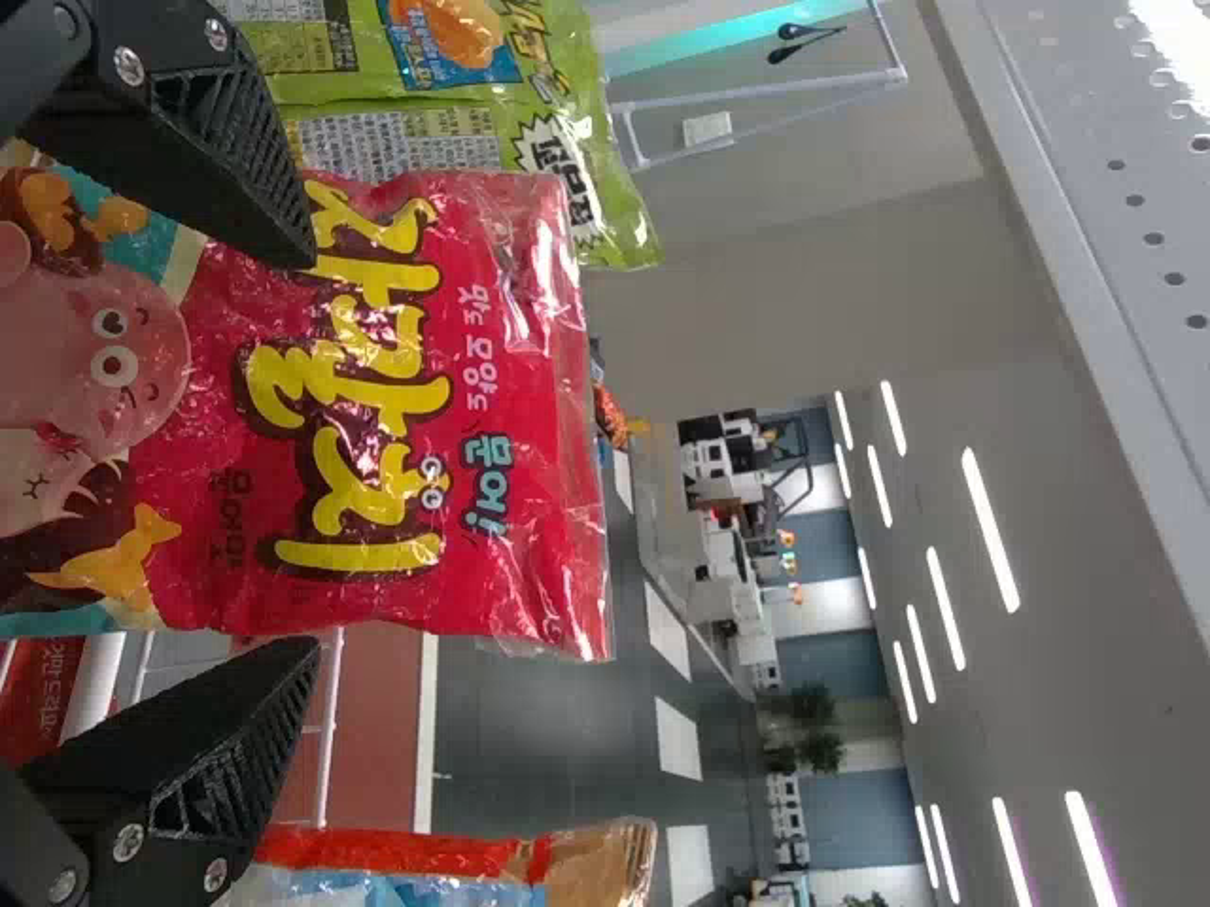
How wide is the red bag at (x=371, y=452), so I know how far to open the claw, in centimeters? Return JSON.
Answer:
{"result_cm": 13}
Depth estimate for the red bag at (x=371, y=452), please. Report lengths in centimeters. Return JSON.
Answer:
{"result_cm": 20}
